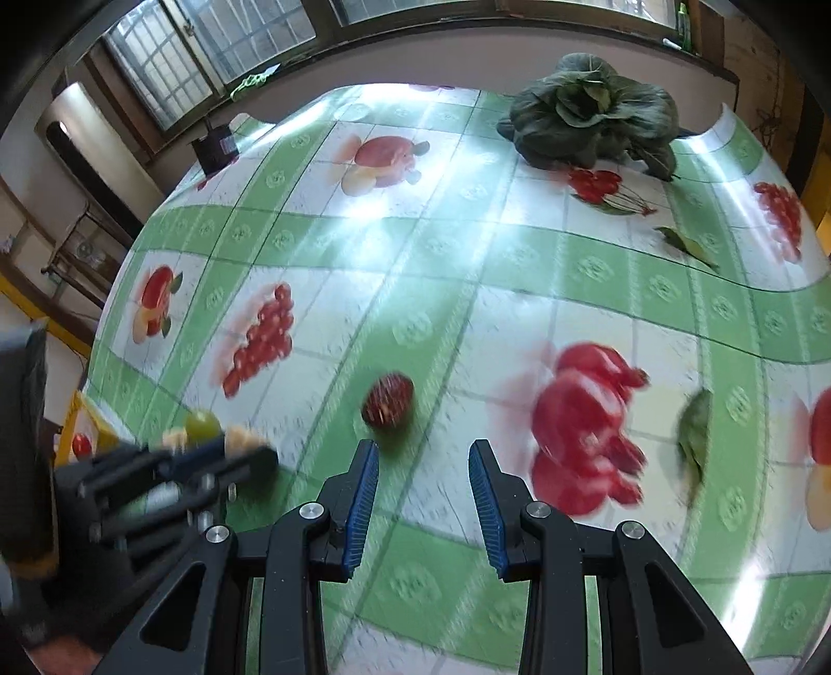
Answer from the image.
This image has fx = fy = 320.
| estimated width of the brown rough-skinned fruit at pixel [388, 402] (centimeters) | 2.1 |
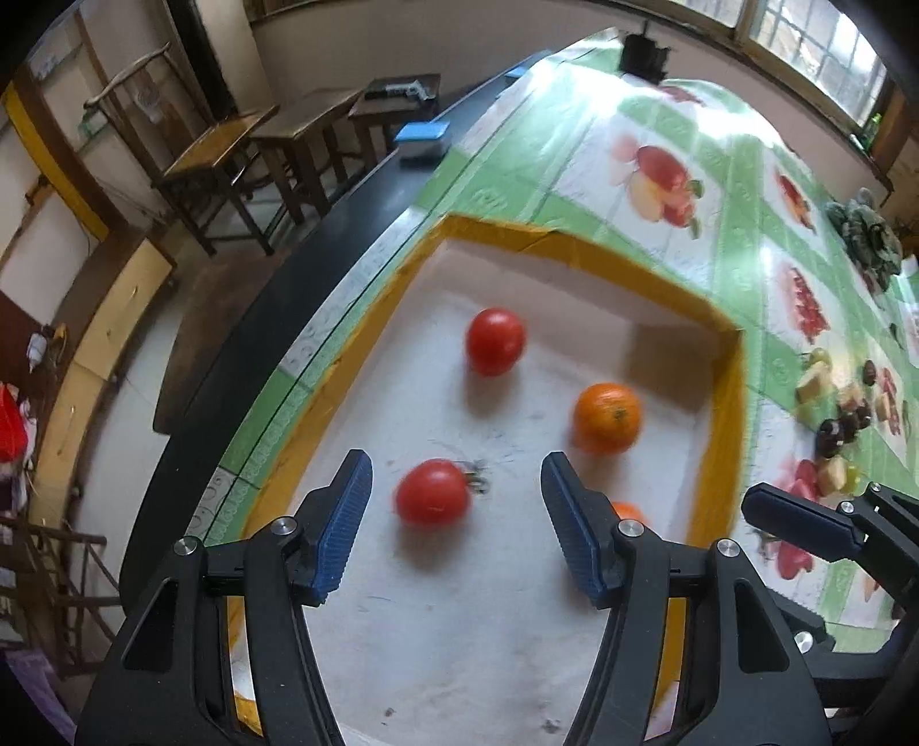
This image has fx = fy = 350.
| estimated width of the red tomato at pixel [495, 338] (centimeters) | 2.9 |
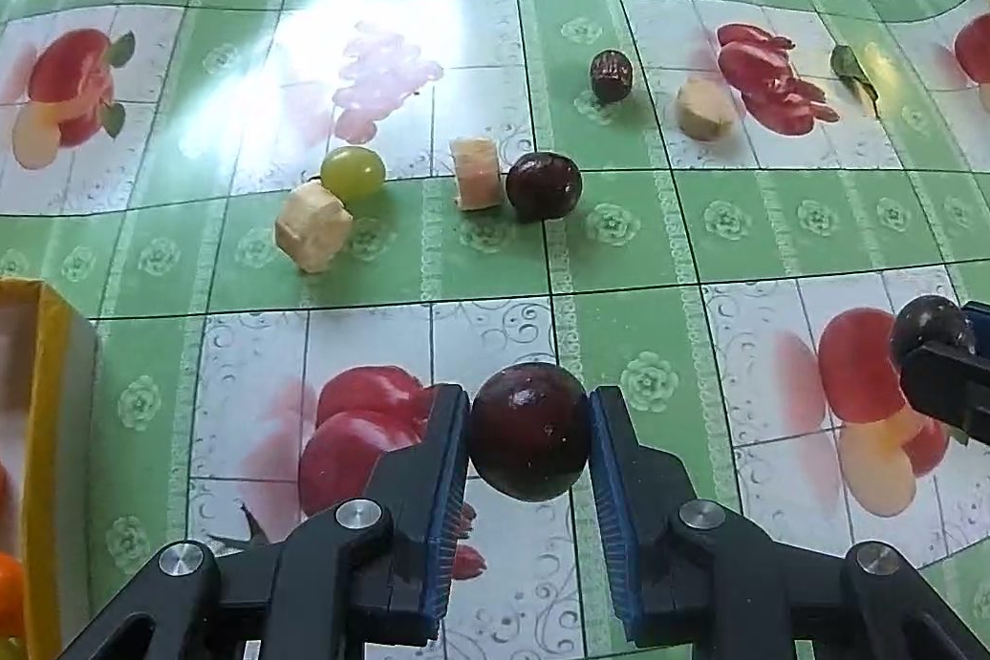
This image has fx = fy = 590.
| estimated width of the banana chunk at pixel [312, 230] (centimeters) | 2.9 |
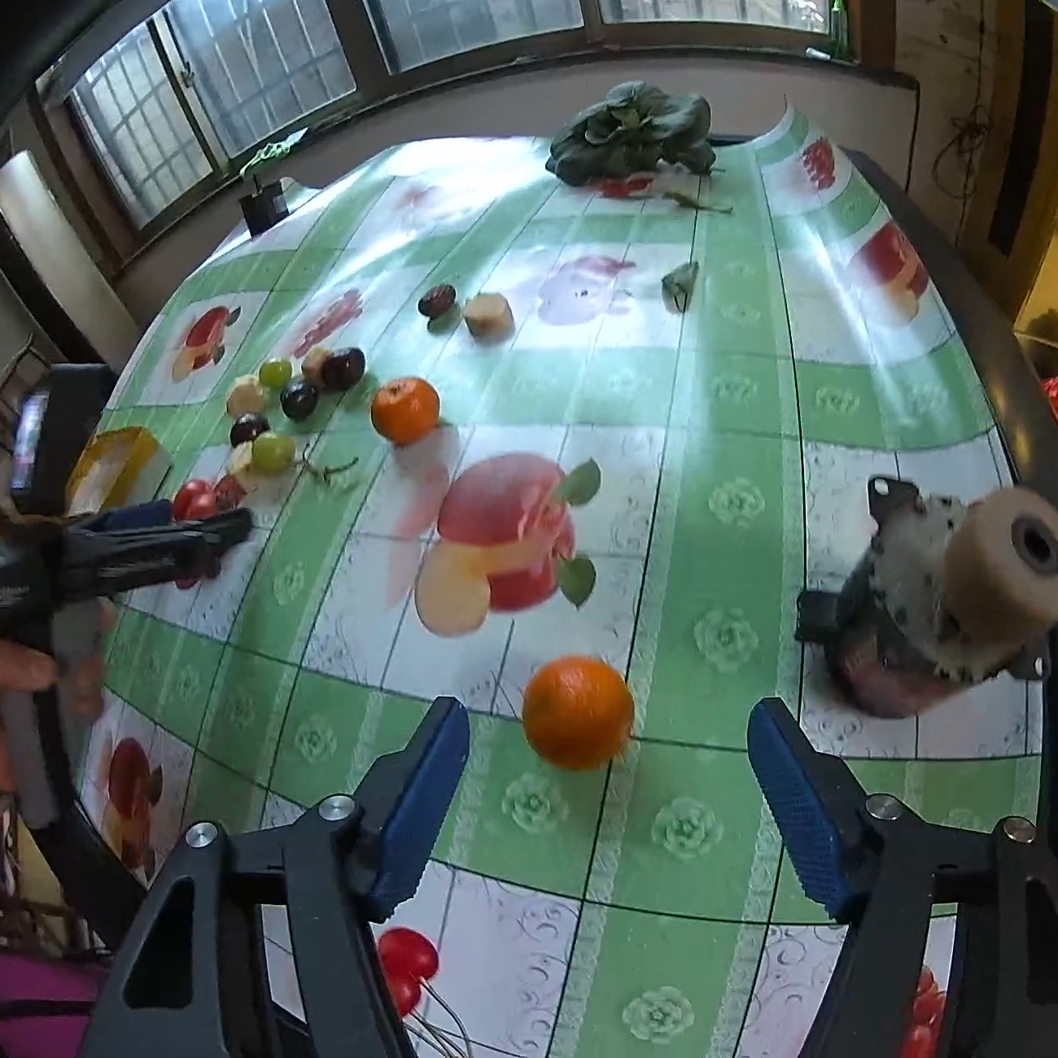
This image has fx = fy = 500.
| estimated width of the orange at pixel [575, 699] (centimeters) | 3.3 |
